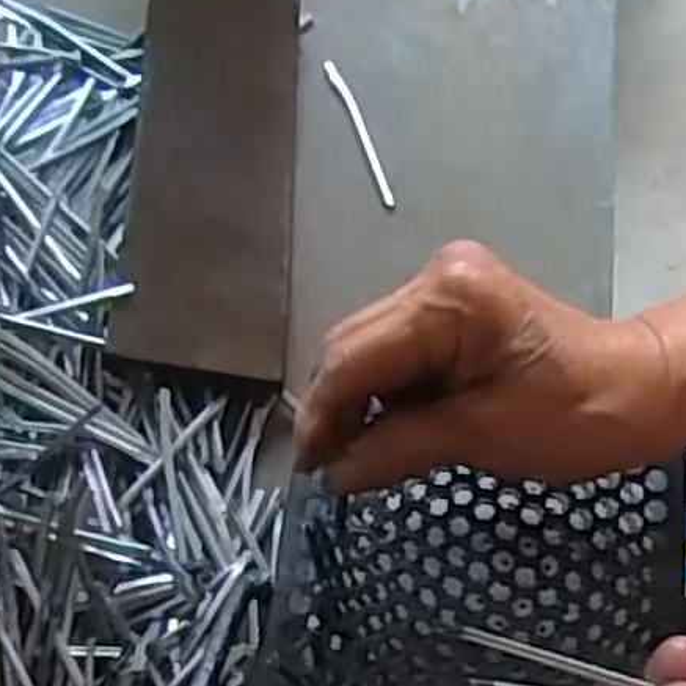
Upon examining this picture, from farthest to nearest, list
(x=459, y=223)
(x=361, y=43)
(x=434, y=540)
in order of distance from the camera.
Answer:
(x=361, y=43) → (x=459, y=223) → (x=434, y=540)

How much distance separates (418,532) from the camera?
0.39 m

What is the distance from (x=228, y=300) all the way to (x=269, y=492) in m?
0.10

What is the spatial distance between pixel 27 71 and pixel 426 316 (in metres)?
0.39

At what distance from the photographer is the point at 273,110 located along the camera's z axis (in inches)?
23.51

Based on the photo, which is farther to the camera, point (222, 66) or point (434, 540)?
point (222, 66)

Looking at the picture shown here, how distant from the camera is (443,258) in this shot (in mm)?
338

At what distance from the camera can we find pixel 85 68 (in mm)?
613

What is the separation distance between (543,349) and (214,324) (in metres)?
0.23

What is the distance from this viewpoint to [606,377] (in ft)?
1.06

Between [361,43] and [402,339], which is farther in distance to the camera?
[361,43]

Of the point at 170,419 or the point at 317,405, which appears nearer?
the point at 317,405

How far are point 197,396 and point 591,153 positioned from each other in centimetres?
24.4

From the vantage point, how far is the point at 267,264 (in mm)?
540

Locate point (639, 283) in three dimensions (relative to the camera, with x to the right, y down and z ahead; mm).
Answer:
(321, -65, 1131)

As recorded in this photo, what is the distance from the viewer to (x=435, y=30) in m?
0.62

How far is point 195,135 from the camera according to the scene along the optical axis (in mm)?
578

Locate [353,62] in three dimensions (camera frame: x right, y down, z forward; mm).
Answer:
(6, -160, 606)

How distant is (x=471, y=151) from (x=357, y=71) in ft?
0.28

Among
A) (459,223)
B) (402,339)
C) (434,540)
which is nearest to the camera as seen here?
(402,339)

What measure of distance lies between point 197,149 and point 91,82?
0.08m

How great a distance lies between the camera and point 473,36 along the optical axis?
0.61 m

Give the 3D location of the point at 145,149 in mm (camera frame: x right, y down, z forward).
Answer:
(-103, -101, 564)
